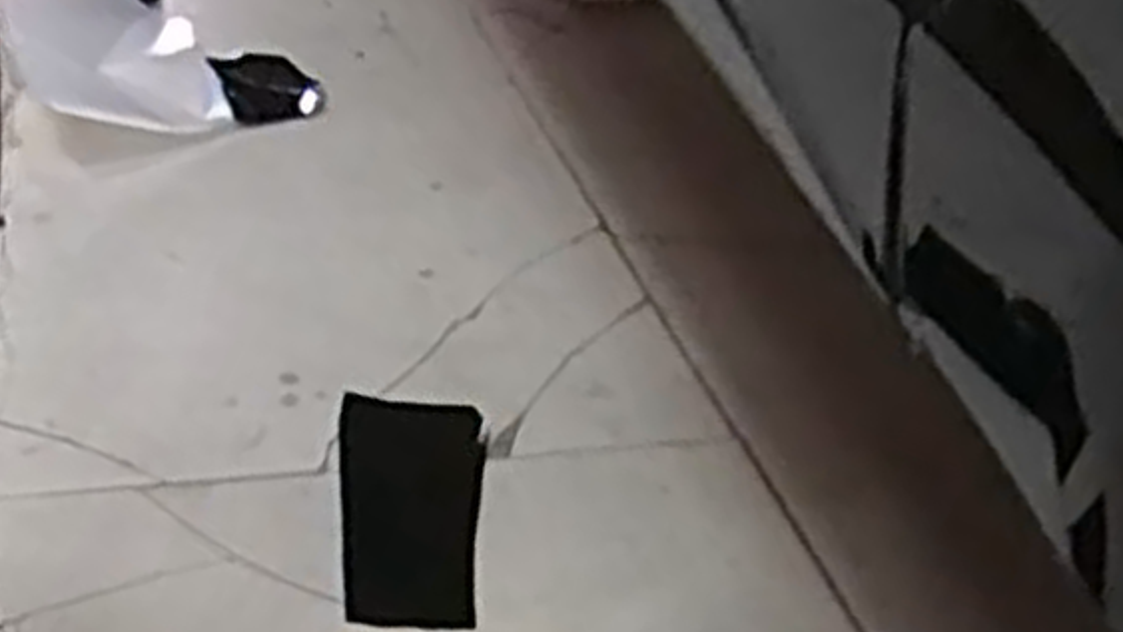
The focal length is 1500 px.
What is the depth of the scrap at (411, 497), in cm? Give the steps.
Opposite edges: (413, 402), (403, 628)
True span: about 11.3 cm
Span in pixels = sqrt((413 - 403)^2 + (628 - 402)^2) = 226 px
Distance from the camera = focal length * true span / span in pixels = 1500 * 11.3 / 226 = 75.0 cm
